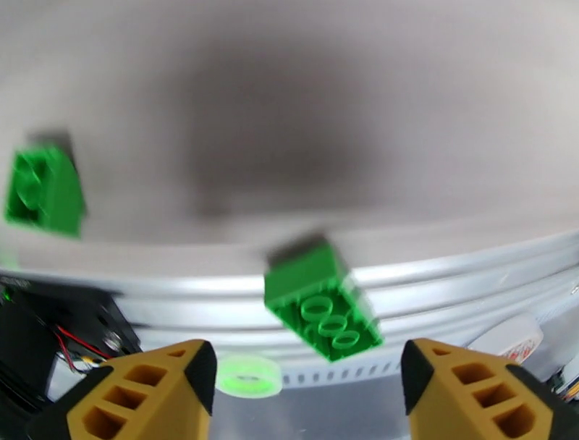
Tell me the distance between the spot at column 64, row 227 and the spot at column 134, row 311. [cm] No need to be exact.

approximately 7 cm

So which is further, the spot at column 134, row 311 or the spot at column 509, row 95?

the spot at column 134, row 311

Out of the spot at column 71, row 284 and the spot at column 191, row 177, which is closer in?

the spot at column 191, row 177

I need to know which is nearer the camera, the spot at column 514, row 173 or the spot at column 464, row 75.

the spot at column 464, row 75

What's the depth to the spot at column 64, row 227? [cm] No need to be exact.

approximately 9 cm

